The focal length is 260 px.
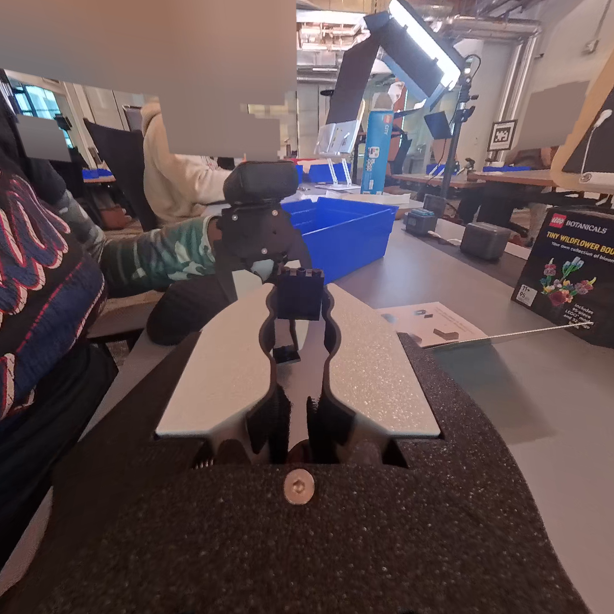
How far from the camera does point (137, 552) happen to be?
42mm

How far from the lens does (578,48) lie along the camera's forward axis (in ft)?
11.992

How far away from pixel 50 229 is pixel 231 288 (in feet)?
0.568

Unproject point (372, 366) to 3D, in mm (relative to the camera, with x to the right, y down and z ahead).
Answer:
(20, 18, 82)

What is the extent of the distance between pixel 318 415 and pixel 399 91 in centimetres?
90.8

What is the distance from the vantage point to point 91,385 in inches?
9.77

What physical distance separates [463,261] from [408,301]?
0.230 metres

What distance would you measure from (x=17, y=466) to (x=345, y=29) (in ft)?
23.190

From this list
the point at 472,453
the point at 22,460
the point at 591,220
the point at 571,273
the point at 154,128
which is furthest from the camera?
the point at 154,128

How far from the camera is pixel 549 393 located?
25.0 centimetres

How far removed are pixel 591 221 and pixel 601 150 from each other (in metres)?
0.164

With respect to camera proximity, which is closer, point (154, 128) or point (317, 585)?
point (317, 585)

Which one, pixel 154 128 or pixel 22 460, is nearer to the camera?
pixel 22 460

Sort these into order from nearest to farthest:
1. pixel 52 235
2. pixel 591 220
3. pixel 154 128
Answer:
1. pixel 52 235
2. pixel 591 220
3. pixel 154 128

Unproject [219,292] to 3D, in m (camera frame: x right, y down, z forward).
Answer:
(-0.133, -0.022, 0.401)

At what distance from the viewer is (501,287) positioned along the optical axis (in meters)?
0.439

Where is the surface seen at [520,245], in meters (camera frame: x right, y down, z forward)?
(1.625, -0.474, 2.037)

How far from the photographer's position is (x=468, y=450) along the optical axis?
0.061 m

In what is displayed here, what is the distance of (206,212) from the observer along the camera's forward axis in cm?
84.6

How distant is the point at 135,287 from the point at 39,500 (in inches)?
10.06

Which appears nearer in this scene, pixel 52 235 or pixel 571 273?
pixel 52 235

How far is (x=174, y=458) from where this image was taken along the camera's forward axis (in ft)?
0.189

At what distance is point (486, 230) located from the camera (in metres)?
0.528
